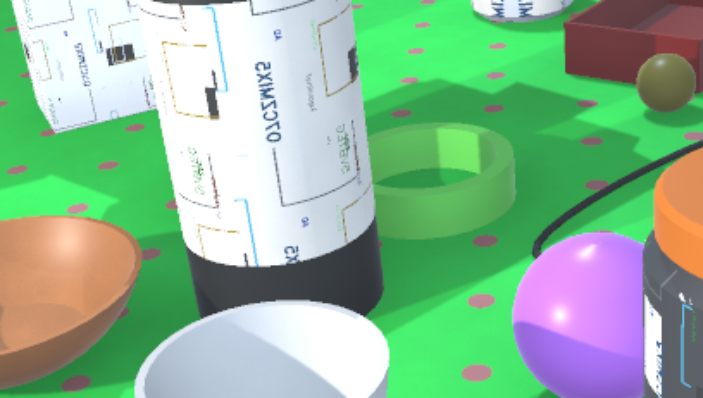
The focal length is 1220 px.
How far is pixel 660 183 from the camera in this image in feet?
1.047

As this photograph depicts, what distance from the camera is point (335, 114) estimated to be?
0.507m

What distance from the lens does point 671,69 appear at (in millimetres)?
701

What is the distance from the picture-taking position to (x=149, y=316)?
1.886 feet

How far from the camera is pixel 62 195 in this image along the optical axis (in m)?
0.711

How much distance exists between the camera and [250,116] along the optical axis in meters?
0.492

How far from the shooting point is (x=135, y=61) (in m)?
0.803

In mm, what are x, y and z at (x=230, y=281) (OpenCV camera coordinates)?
(-53, 36, 531)

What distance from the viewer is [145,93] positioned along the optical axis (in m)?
0.814

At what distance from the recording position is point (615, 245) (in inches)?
17.70
